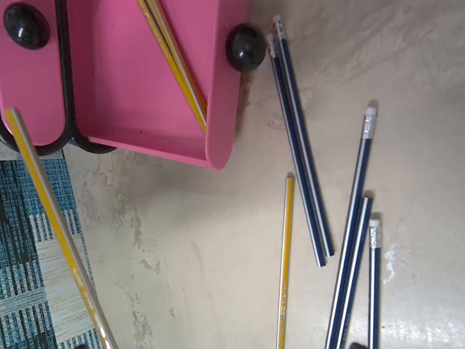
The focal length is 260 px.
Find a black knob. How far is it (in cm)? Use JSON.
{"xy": [26, 25], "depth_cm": 21.0}
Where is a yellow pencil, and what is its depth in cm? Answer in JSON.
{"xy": [291, 179], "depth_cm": 23.8}
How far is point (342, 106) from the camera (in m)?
0.199
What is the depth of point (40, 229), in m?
0.717
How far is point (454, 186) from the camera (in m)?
0.161
